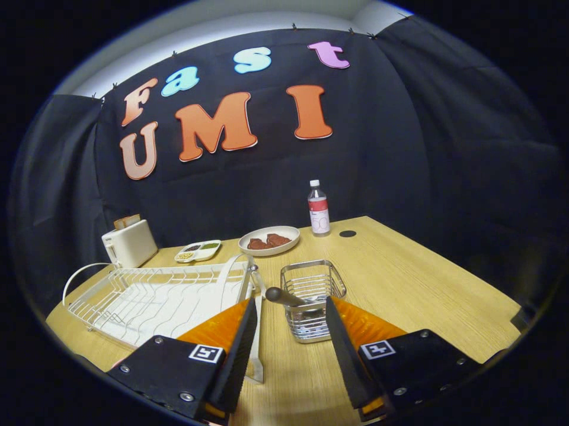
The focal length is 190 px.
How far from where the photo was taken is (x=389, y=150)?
0.717m

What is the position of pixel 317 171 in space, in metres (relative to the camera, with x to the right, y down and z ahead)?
(0.129, -0.187, 0.744)

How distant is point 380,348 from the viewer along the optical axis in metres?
0.059

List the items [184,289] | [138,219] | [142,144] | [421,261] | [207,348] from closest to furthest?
[207,348]
[421,261]
[184,289]
[138,219]
[142,144]

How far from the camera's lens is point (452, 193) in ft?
2.428

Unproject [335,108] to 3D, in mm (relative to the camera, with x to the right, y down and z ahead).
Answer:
(208, -504, 683)

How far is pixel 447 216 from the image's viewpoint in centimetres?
77.0

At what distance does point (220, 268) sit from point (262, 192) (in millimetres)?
476

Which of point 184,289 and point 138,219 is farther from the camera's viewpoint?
point 138,219

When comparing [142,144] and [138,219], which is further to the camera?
[142,144]

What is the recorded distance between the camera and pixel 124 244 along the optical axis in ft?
1.542

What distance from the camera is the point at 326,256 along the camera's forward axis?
0.450 m

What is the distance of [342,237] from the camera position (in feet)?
1.820

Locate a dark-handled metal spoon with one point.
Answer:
(287, 297)

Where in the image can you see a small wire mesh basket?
[312,296]

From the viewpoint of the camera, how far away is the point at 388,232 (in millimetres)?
525

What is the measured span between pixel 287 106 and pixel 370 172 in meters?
0.463

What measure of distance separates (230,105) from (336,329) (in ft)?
2.869

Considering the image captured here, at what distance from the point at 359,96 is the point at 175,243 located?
114.8cm
